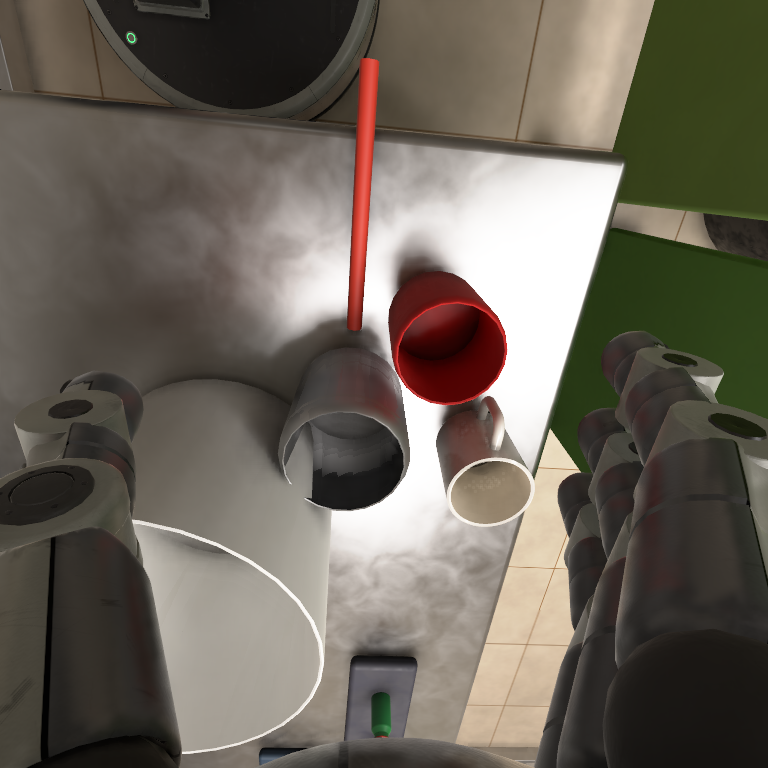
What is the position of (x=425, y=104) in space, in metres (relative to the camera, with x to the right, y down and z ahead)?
(0.111, -0.745, 1.141)

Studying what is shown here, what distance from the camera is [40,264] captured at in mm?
422

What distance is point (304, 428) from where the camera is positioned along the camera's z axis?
18.90 inches

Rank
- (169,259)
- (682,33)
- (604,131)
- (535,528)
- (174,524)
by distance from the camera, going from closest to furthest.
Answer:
(174,524)
(169,259)
(682,33)
(604,131)
(535,528)

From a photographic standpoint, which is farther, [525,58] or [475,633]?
[525,58]

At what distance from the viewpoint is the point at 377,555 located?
61.0 cm

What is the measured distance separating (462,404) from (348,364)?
0.510 feet

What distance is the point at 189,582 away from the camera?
21.23 inches

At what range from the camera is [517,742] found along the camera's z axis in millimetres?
2603

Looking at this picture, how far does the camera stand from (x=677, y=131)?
0.817 meters

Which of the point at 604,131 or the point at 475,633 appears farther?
the point at 604,131

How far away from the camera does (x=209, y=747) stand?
395 mm

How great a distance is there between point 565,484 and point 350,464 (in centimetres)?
32.3

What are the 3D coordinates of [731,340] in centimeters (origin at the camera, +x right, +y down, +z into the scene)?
(59.0, -7.4, 72.7)

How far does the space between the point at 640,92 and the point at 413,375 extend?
3.204 ft

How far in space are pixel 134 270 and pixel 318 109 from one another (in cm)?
80.4

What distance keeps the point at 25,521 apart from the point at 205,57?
1093 mm

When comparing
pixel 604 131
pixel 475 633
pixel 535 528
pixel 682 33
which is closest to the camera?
pixel 475 633

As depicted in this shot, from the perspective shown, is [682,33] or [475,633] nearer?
[475,633]

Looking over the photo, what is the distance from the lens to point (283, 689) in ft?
1.330

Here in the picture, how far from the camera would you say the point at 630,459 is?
0.128m

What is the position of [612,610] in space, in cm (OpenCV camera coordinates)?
(4.5, 4.4, 8.4)

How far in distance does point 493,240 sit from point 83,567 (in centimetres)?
42.2
